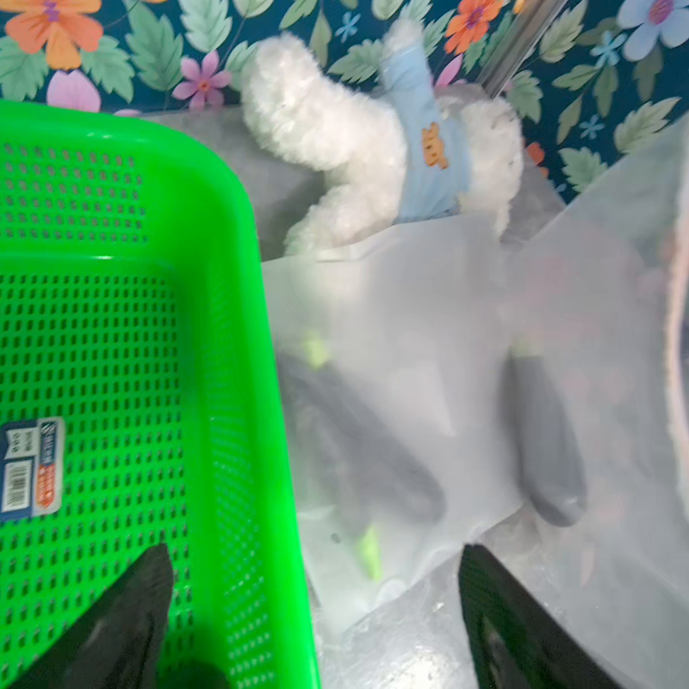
### Lateral shift needed to align the end effector with the green basket located at [26, 271], in mm? No need to be exact.
left: 217 mm

### would 300 mm of forward travel leave the gripper short of the green basket located at [26, 271]
Answer yes or no.
no

### Hand frame: the green basket located at [26, 271]'s up/down offset from the tool axis, in mm? No need to be exact.
up: 7 mm

